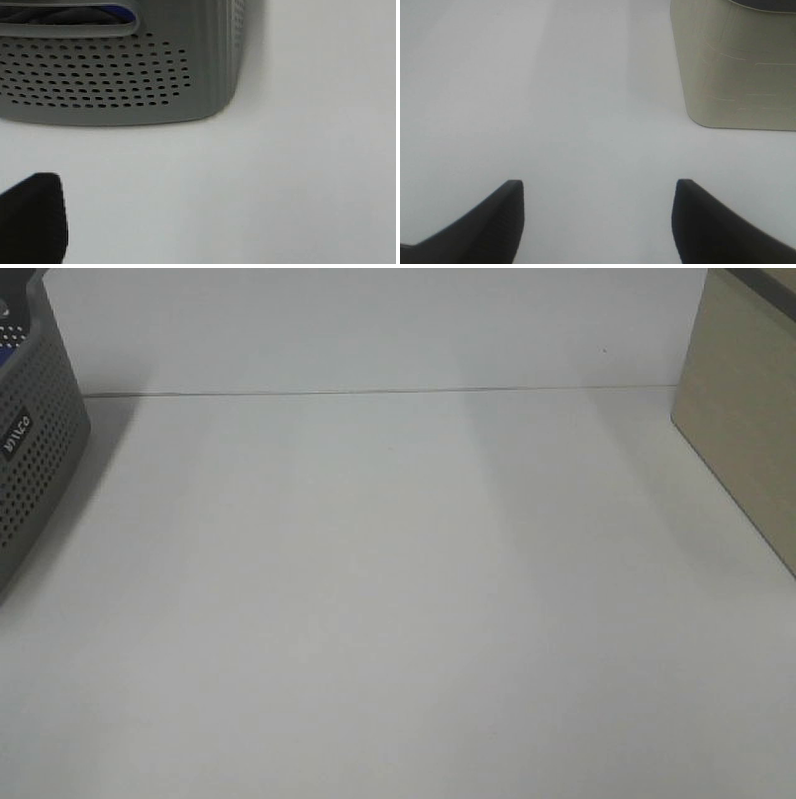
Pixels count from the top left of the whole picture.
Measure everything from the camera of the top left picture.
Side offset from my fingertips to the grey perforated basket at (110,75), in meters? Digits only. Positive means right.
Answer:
-0.107
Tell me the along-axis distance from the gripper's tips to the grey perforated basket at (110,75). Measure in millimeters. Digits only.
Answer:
243
